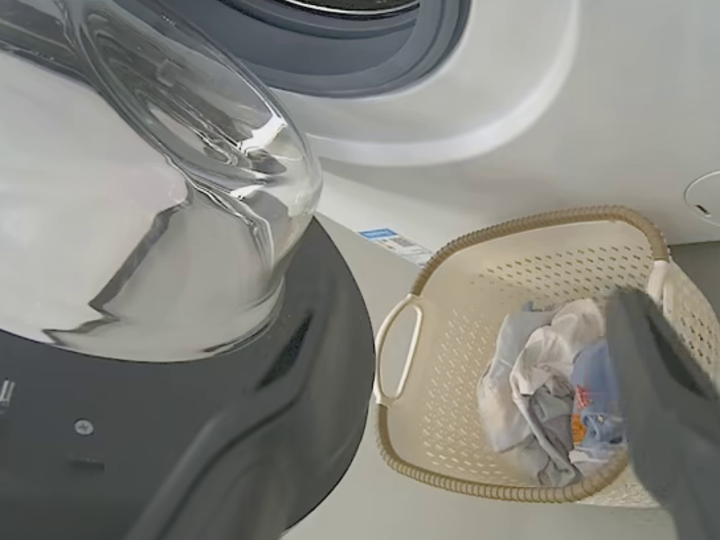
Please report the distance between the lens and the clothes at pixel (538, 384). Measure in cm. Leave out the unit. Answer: 49.8
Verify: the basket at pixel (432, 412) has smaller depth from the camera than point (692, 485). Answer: No.
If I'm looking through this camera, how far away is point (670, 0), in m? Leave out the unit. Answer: 0.287
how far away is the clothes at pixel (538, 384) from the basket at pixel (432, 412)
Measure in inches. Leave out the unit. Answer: 5.1
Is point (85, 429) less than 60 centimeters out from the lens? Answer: Yes.
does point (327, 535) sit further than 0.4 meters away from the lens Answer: Yes.
